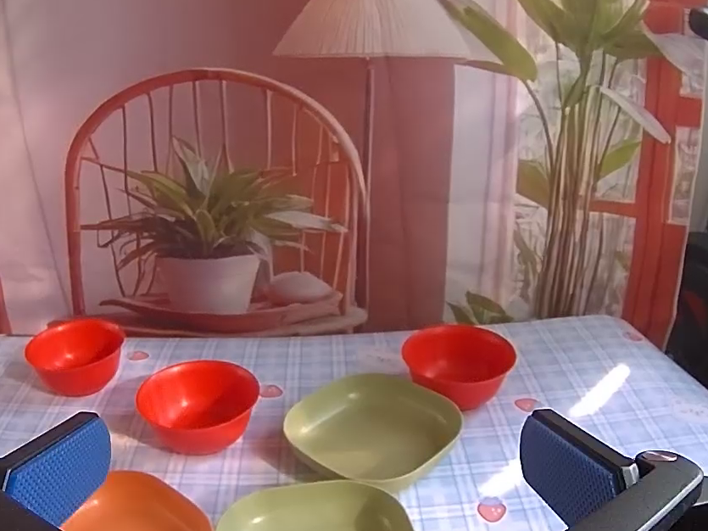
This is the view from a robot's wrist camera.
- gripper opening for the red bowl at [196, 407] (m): 0.112
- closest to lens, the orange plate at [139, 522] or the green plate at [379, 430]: orange plate
